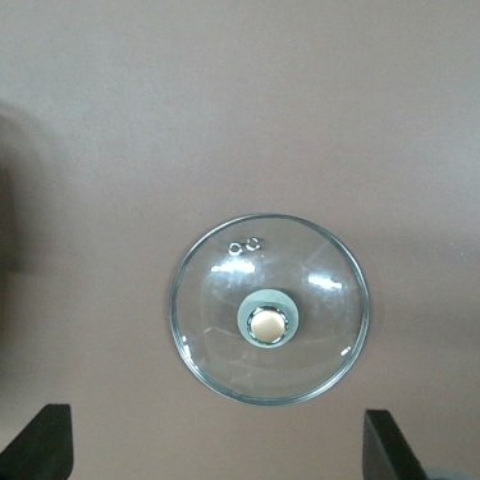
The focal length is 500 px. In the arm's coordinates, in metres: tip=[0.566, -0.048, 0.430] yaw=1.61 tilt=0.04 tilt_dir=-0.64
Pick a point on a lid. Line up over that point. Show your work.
Lid: pixel (269, 304)
Spot straight below the gripper: (250, 257)
Offset right in the image ≈ 0.021 m
Offset up in the image ≈ -0.046 m
Image right, in the arm's axes = (cos(yaw), sin(yaw)) = (cos(1.61), sin(1.61)) = (-0.039, 0.999)
Image up, in the arm's axes = (-sin(yaw), cos(yaw)) = (-0.999, -0.039)
Move = offset right × image right + offset up × image up = 0.021 × (-0.039, 0.999) + (-0.046) × (-0.999, -0.039) = (0.045, 0.023) m
New position = tip + move = (0.566, -0.048) + (0.045, 0.023) = (0.611, -0.025) m
Distance to move = √(0.045² + 0.023²) = 0.051 m
Lined up before the move (within 0.02 m)? 0.051 ≥ 0.02, so no
